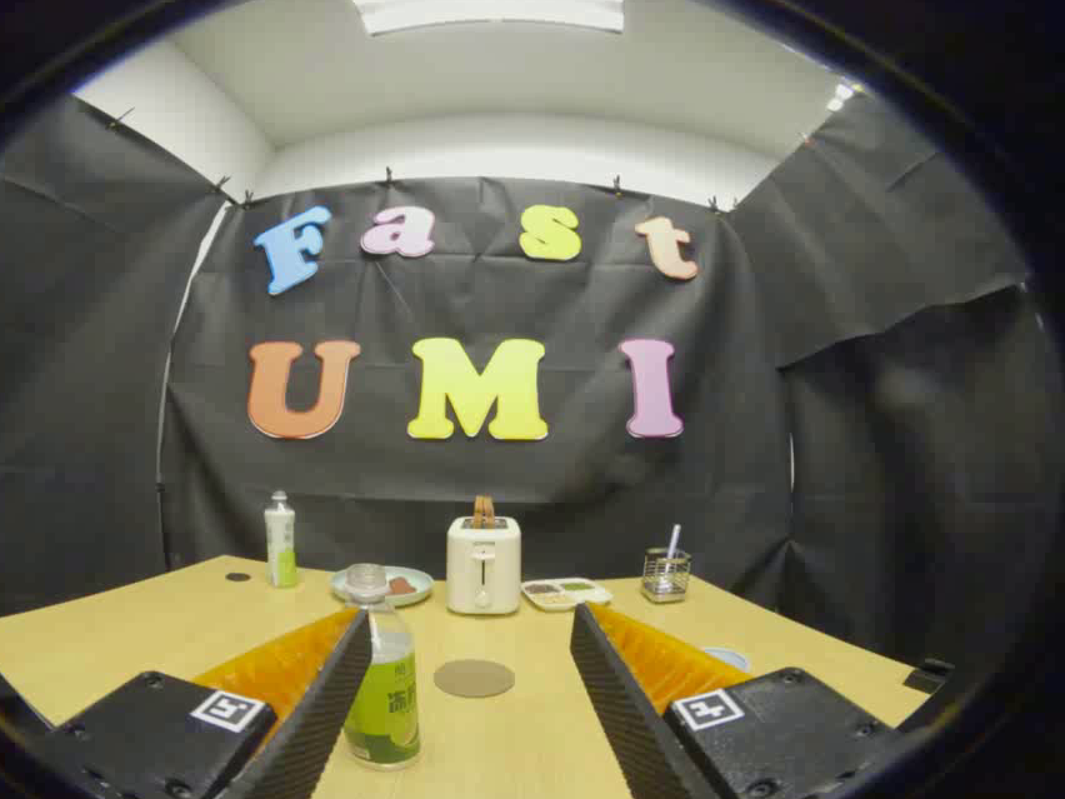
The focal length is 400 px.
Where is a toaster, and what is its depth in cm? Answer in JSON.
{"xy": [484, 547], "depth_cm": 61.4}
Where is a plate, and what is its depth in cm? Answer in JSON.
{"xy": [411, 575], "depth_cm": 78.0}
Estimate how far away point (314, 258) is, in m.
1.004
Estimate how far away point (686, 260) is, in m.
1.037
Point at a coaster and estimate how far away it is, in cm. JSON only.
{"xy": [473, 678], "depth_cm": 38.4}
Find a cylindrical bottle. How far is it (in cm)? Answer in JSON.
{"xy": [384, 719], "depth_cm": 19.7}
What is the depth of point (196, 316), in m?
0.916
